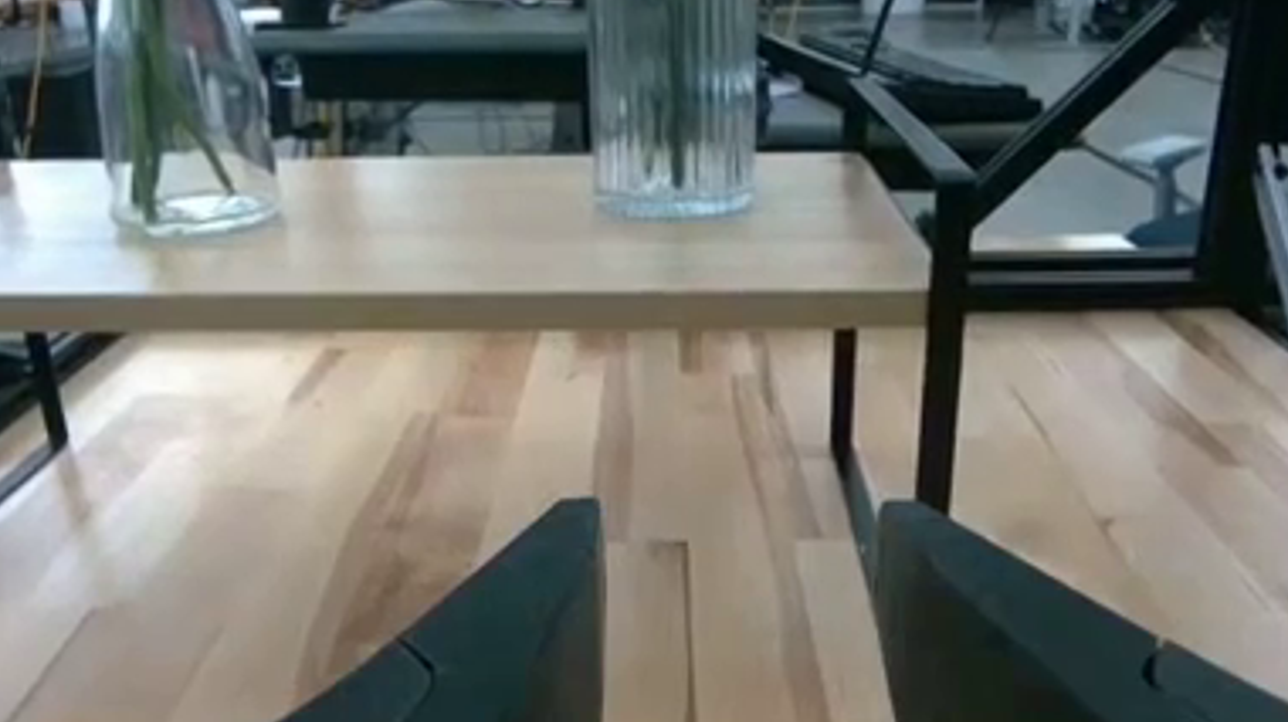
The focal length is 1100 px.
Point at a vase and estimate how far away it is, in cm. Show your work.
Location: (676, 76)
Edges: (591, 25), (754, 20)
Size in pixels = √((754 − 591)² + (25 − 20)²) = 163 px
Actual size ≈ 5.8 cm
Distance from the camera = focal length × actual size / size in pixels = 1100 × 5.8 / 163 = 39.1 cm
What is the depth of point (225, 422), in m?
0.592
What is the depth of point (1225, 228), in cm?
71.5
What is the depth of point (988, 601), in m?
0.081
